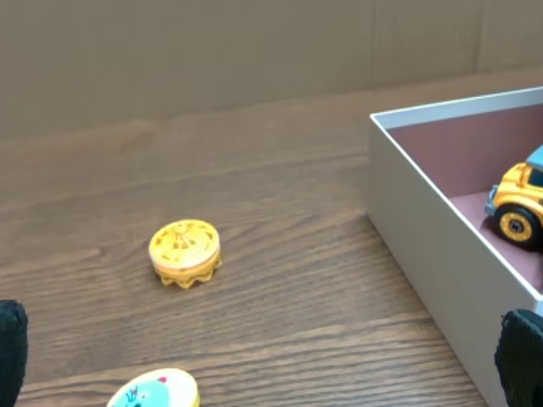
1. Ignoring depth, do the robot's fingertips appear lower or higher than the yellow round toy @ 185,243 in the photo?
Lower.
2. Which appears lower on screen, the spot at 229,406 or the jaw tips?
The spot at 229,406.
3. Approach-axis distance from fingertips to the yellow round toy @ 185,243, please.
Roughly 21.4 centimetres.
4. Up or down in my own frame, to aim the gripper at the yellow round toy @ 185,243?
Down.
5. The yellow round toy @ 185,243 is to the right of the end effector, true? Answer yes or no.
No.
